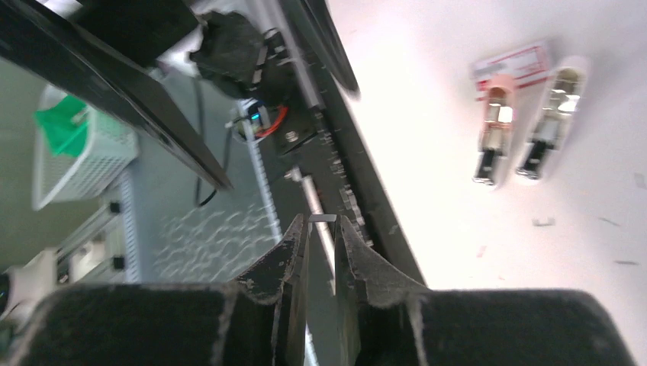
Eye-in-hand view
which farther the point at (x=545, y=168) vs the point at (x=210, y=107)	The point at (x=210, y=107)
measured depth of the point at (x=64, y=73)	117 millimeters
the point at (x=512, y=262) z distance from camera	301 millimeters
